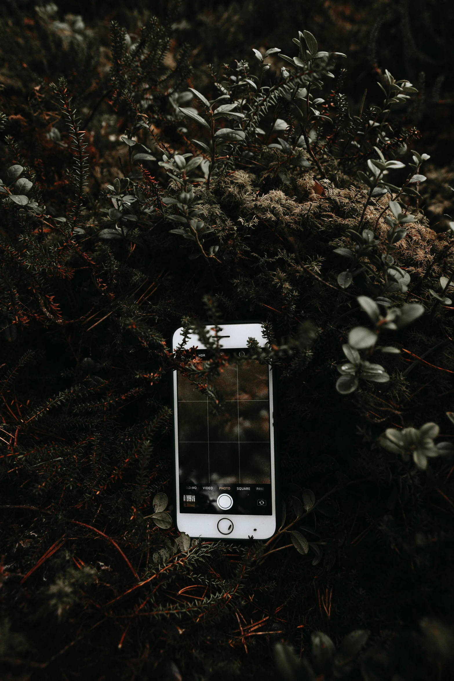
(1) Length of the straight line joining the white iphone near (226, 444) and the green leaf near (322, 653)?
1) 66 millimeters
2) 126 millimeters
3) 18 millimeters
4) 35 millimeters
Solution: 2
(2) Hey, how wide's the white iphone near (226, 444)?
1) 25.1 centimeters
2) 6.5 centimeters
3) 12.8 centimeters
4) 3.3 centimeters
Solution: 2
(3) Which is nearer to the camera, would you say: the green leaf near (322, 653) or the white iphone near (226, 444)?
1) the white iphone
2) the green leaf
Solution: 2
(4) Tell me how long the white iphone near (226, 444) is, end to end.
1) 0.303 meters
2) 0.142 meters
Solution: 2
